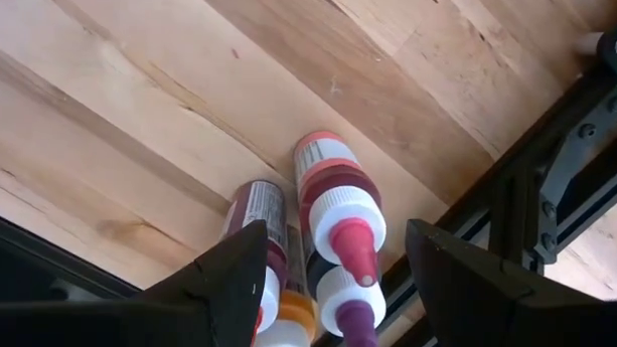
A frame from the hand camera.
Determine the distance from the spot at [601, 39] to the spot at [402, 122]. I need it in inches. 4.4 inches
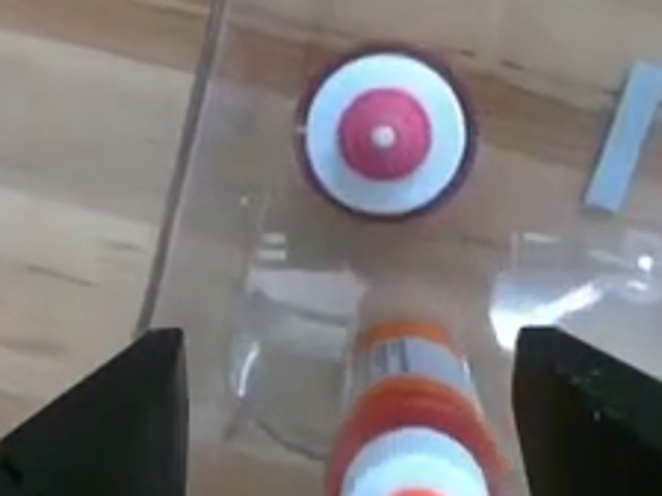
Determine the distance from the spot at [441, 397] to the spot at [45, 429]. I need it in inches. 5.0 inches
